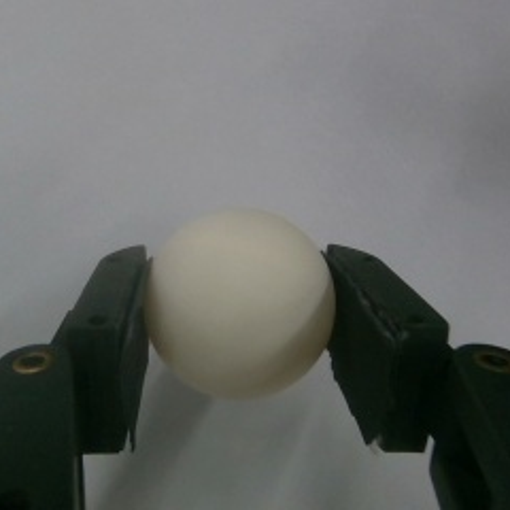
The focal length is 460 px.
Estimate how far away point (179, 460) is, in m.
0.120
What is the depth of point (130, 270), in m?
0.084
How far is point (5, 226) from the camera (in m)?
0.150
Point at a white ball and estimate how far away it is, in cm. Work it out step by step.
Location: (239, 302)
Edge pixels: (147, 303), (334, 303)
Size in pixels = 334 - 147 = 187 px
Real size ≈ 3.3 cm
Depth = focal length · real size / size in pixels = 460 · 3.3 / 187 = 8.1 cm
